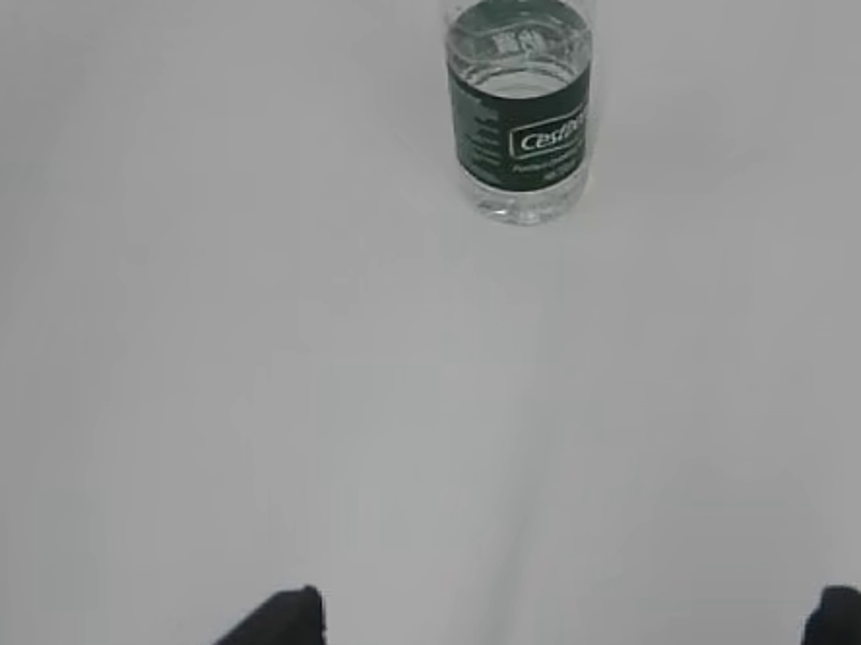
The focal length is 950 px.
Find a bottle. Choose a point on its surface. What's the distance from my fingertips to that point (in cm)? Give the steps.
Where the fingertips would meet: pixel (559, 622), depth ≈ 12.1 cm
Bottle: pixel (516, 101), depth ≈ 38.2 cm
Ahead = object depth − fingertip depth = 38.2 − 12.1 = 26.1 cm
Right of the fingertips ≈ -2.0 cm
Down from the fingertips ≈ -15.4 cm
Distance = √(ahead² + right² + down²) = √(26.1² + (-2.0)² + (-15.4)²) = 30.4 cm
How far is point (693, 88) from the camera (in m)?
0.50
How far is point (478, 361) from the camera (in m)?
0.41
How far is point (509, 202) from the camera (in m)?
0.43
